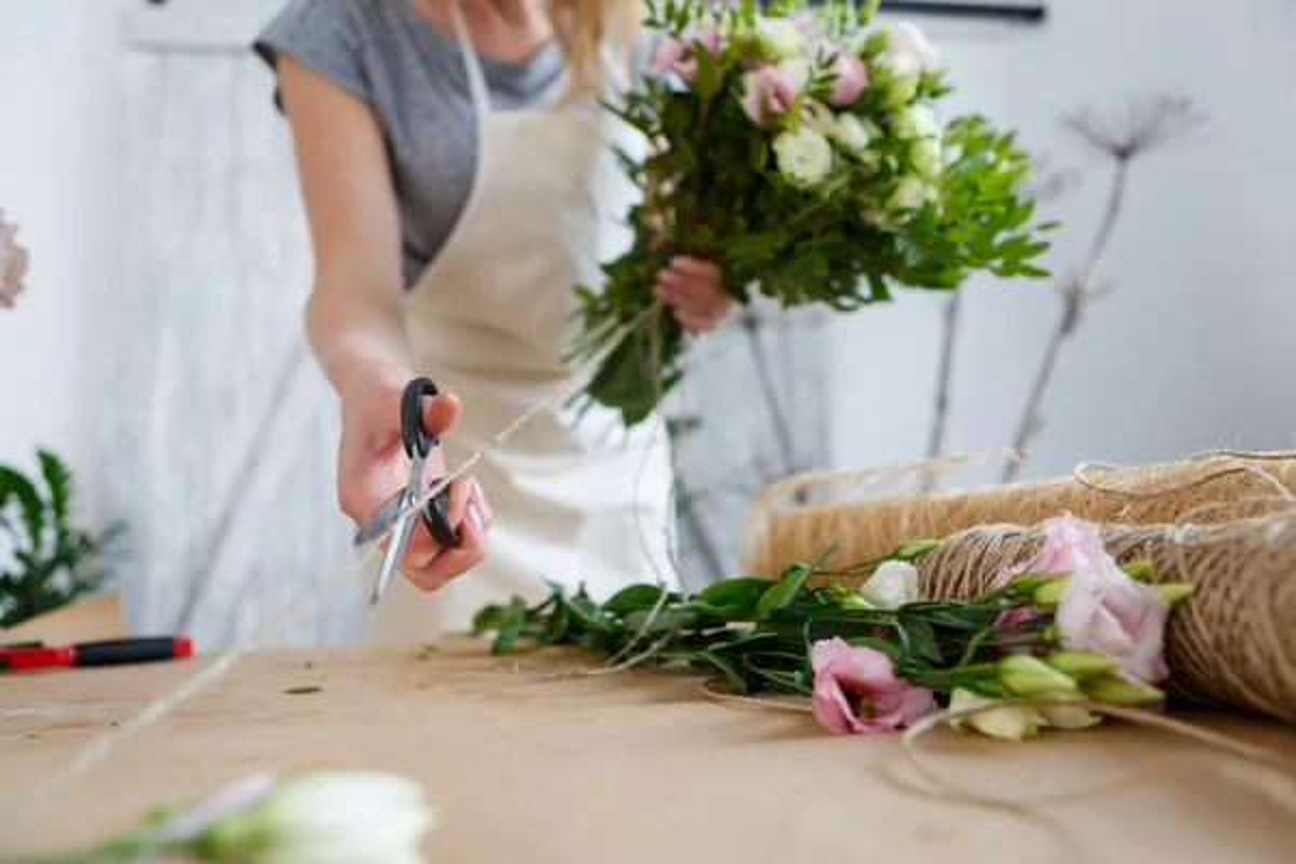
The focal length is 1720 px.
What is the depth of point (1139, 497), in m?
1.13
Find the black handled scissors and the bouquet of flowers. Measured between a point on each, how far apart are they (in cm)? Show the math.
Black handled scissors: at (411, 493), depth ~ 108.2 cm
Bouquet of flowers: at (897, 640), depth ~ 98.6 cm
Difference in the image plane ~ 30.2 cm
Depth difference = 108.2 - 98.6 = 9.6 cm
Distance = sqrt(difference in the image plane**2 + depth difference**2) = sqrt(30.2**2 + 9.6**2) = 31.7 cm
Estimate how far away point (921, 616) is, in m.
0.98
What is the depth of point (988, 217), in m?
1.57
